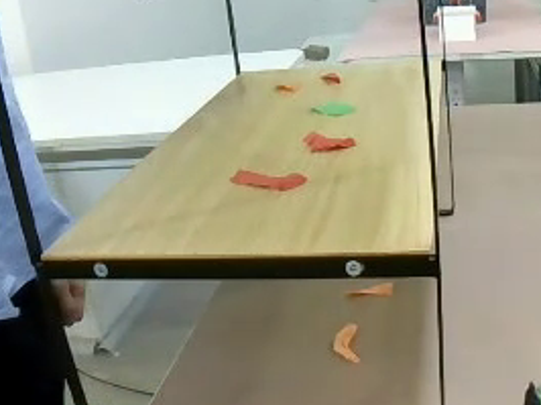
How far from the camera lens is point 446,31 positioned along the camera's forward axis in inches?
77.81

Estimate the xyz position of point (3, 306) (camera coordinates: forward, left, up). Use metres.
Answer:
(0.627, 0.239, -0.093)

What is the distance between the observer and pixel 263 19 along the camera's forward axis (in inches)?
139.17

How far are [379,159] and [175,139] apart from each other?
6.33 inches

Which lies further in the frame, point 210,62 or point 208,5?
point 208,5

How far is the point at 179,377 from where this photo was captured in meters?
0.53

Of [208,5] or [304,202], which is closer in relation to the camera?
[304,202]

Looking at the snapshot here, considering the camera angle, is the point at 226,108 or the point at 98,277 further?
the point at 226,108

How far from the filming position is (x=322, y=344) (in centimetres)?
55.2

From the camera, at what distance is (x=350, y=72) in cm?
65.5

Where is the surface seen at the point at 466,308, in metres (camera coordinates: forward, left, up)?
(0.567, -0.156, -0.084)

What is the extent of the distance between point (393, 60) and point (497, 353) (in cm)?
151.3

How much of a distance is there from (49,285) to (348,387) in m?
0.23

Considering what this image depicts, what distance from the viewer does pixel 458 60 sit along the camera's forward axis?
183.2cm

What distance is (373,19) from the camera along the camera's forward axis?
2533 millimetres

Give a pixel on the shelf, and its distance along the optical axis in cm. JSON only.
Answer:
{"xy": [265, 194], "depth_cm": 41.0}

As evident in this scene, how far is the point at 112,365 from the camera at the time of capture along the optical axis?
6.740 ft

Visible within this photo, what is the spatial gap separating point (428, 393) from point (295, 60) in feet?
3.89
